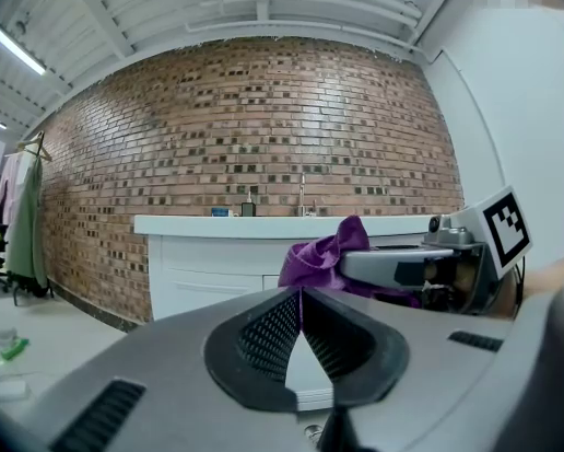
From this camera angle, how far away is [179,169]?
895 mm

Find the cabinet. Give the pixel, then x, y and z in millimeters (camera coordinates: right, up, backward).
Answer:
[200, 261], at (-214, -94, -418)

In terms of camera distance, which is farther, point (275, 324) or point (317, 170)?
point (317, 170)

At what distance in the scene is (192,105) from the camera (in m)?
0.906

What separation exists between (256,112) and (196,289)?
3.300 ft

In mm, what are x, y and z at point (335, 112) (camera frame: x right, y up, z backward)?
(337, 743, -894)

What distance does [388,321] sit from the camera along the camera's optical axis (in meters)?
0.061

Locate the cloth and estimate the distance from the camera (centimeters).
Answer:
(326, 256), 14.3 centimeters

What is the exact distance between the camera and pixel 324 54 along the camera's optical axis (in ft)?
2.995

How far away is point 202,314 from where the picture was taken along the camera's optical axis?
0.244 ft

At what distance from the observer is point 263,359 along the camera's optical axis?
7.5 centimetres

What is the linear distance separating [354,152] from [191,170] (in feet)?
3.245

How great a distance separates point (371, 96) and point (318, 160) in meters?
0.720

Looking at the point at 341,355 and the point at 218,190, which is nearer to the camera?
the point at 341,355

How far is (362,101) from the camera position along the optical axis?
0.895 metres

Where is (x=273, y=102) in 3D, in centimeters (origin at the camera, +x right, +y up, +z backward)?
(-7.0, 79.4, -89.9)

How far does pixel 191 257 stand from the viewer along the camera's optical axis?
418mm

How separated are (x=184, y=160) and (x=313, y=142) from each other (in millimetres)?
792
